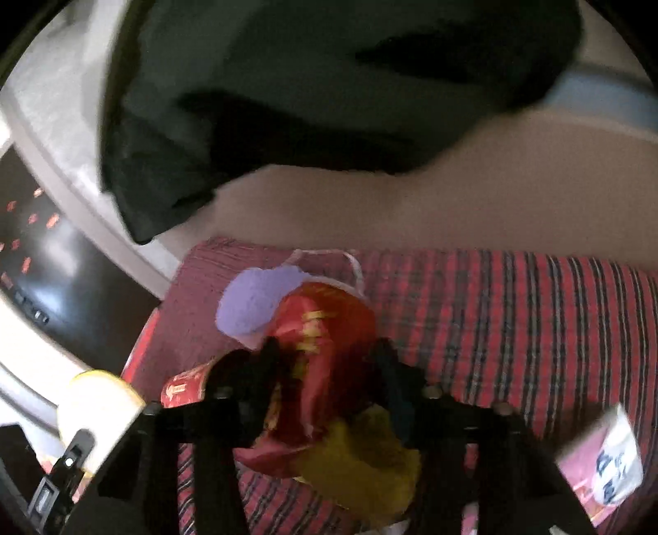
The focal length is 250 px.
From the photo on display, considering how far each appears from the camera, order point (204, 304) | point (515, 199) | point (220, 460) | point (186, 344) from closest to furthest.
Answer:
point (220, 460) < point (515, 199) < point (186, 344) < point (204, 304)

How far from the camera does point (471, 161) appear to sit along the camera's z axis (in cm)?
10.9

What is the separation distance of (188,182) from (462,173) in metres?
0.261

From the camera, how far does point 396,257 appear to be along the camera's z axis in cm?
18.0

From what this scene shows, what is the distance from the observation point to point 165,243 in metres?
0.590

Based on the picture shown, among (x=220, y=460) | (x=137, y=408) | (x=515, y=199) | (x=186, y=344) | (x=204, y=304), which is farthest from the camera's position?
(x=204, y=304)

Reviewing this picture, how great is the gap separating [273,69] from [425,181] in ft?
0.349

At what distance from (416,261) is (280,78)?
14.1 cm

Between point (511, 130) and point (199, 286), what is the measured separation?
0.359 meters

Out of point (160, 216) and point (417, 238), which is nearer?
point (417, 238)

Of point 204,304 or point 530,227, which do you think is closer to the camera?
point 530,227

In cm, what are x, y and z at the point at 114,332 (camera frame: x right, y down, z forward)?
(-173.0, 43.6, 148.3)

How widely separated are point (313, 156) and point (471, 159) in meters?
0.086

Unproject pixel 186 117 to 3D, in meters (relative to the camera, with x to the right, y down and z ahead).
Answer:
(-0.083, -0.095, 0.111)

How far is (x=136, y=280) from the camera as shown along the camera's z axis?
0.642 metres

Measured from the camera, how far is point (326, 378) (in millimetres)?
93

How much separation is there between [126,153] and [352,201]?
285mm

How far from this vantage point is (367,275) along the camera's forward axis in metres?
0.185

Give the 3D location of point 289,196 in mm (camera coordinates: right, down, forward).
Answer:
(-33, -70, 208)

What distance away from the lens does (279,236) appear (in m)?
0.274

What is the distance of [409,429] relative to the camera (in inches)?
2.44

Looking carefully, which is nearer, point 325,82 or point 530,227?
point 325,82

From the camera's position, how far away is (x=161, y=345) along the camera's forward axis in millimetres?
293
